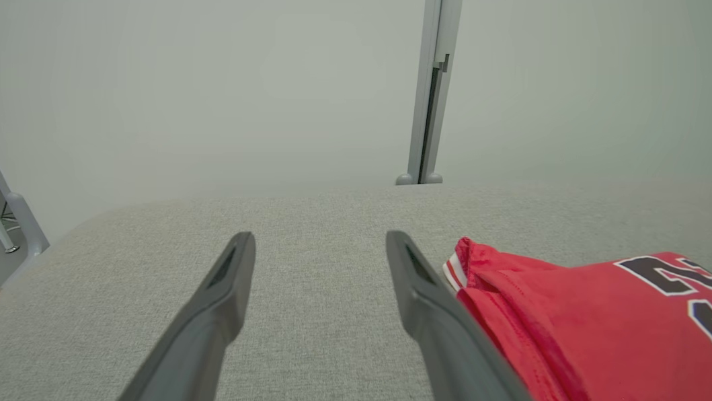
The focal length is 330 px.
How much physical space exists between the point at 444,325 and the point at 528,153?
0.868 meters

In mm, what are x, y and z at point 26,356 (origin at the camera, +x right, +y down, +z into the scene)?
(-253, 120, 217)

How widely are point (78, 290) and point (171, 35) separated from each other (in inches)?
21.60

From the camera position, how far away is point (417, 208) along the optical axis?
41.2 centimetres

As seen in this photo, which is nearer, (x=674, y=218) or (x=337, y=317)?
(x=337, y=317)

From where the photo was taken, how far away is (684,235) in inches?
14.69

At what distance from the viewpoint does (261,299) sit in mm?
268

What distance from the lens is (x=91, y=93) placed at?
653mm

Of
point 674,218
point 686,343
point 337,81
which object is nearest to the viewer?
point 686,343

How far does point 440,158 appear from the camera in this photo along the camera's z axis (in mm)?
821

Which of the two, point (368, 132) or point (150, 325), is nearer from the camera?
point (150, 325)

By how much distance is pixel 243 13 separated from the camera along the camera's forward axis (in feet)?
2.066

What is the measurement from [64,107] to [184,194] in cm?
30.7

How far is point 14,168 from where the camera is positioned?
2.295ft

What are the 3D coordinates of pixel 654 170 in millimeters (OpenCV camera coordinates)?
(774, -77, 884)

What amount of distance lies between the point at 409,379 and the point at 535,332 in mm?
83

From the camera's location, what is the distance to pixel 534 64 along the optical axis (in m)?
0.734

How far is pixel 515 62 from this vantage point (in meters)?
0.729

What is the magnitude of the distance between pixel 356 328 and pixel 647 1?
35.23 inches

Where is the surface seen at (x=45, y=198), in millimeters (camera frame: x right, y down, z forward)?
(-778, -7, 744)

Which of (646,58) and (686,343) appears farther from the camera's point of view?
(646,58)

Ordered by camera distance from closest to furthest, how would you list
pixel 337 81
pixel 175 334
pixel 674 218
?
pixel 175 334 → pixel 674 218 → pixel 337 81

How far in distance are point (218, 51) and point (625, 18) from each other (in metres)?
0.836
